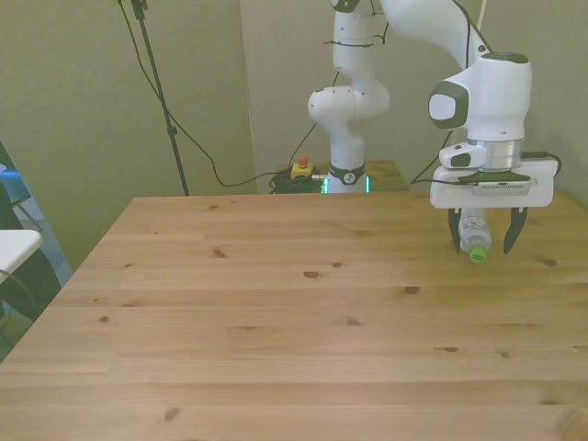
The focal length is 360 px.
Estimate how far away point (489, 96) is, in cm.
56.0
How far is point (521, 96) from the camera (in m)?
0.55
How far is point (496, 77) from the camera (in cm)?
54.7
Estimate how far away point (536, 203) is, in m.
0.62
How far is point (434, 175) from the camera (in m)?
0.66
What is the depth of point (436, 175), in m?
0.64
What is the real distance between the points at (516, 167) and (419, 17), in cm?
33.8
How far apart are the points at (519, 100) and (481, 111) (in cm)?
5.2
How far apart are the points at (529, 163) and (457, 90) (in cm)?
17.4
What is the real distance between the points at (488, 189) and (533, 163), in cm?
7.9
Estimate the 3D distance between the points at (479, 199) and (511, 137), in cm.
11.9
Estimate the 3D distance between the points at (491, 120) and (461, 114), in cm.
5.3
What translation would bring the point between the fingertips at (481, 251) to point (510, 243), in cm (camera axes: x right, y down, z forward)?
3.7, -1.6, -2.9
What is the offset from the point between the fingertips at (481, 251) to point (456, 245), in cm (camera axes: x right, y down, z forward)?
-5.2, -1.1, -0.4
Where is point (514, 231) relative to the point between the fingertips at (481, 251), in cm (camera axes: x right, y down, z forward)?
3.8, -4.0, -3.9
